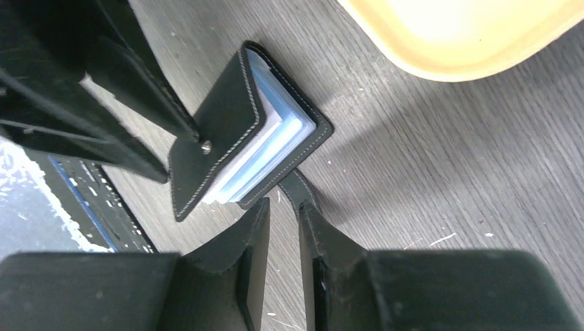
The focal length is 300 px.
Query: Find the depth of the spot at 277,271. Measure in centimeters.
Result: 25.4 cm.
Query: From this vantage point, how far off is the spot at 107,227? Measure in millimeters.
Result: 348 mm.
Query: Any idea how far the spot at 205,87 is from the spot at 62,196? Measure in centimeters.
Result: 27.1 cm.
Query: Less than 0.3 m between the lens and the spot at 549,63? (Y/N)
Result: Y.
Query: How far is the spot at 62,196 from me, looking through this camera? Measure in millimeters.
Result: 359 mm.
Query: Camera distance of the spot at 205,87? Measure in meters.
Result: 0.221 m.
